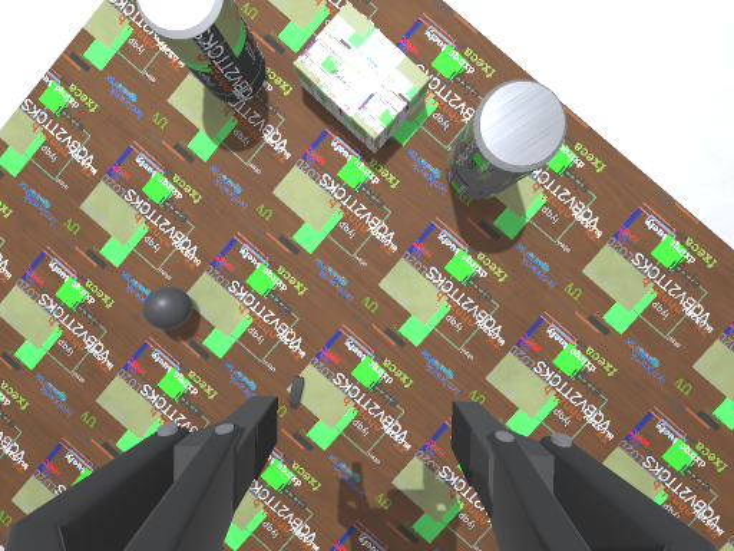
<question>How far ahead along the tool axis is the can at 210,43 from the TCP, in metres? Round it.</question>
<answer>0.17</answer>
<question>distance left right from fingers to the ball at 167,307, in metres? Round it.</question>
<answer>0.21 left</answer>
<question>In the end effector's frame, where vertically is the can at 506,138 compared with the gripper's line of pointing, in metres? Round it.</question>
<answer>0.16 up</answer>
